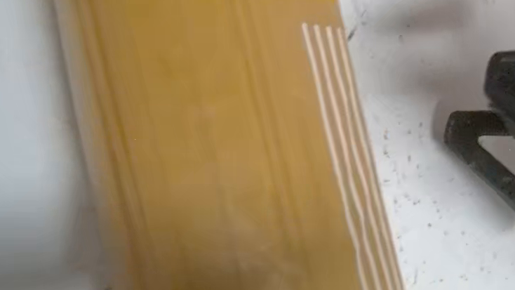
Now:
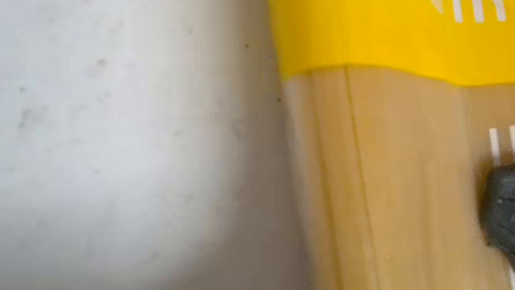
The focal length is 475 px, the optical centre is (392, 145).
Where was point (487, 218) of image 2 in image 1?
moved
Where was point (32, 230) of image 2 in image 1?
out of view
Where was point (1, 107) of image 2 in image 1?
out of view
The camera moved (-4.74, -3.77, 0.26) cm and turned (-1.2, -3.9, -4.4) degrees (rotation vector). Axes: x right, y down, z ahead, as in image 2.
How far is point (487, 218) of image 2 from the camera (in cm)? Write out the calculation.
Same point in image 1: it moved, so can't triangulate
Depth by eye ≈ 11.5 cm
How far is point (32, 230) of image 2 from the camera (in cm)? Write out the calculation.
Same point in image 1: out of view, so can't triangulate
Depth by eye ≈ 7.8 cm
